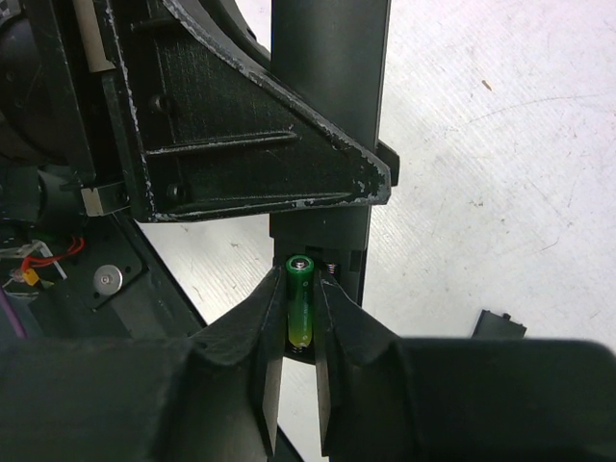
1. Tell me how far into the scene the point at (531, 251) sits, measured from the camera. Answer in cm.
33.2cm
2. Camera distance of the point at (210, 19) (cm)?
12.1cm
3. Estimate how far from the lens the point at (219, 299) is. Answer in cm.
35.9cm
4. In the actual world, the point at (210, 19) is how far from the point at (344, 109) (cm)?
5.2cm
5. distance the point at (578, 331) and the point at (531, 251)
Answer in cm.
7.7cm
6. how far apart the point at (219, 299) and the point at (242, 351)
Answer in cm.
30.1cm
